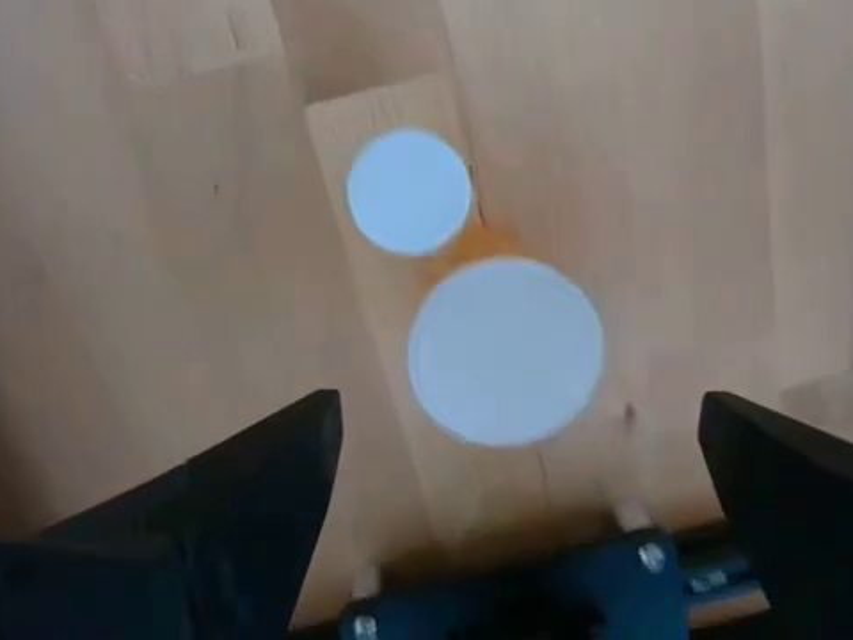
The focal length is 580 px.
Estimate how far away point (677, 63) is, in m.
0.17
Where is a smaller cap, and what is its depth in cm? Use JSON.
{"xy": [409, 191], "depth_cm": 12.1}
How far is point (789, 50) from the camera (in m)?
0.18
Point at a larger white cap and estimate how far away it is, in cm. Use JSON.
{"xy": [507, 349], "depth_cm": 13.0}
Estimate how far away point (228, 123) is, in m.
0.17
